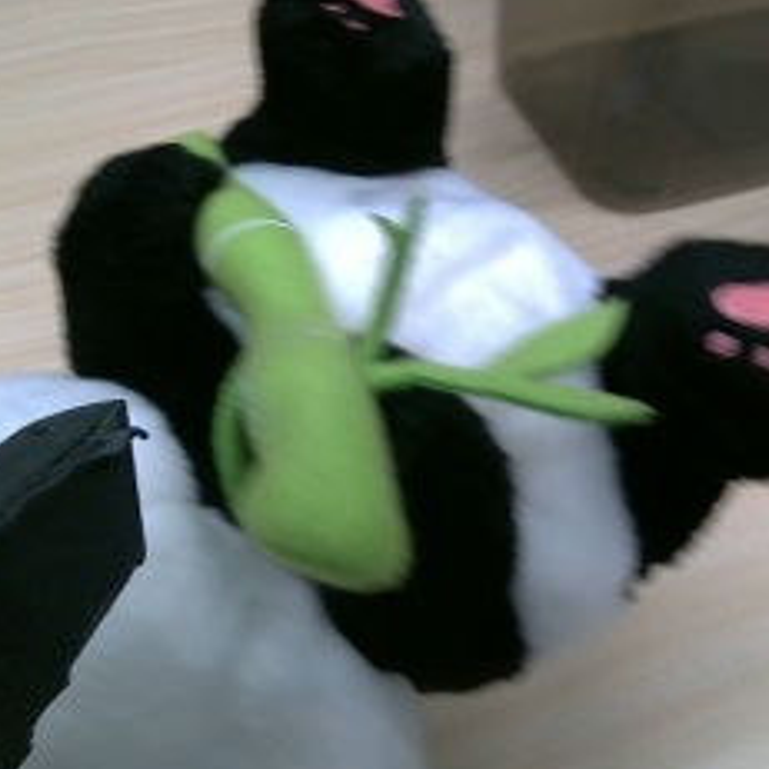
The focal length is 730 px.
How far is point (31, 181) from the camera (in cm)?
31.5
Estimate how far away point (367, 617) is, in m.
0.128
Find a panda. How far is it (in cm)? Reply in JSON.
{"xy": [727, 347], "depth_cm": 11.9}
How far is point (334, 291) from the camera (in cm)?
13.9
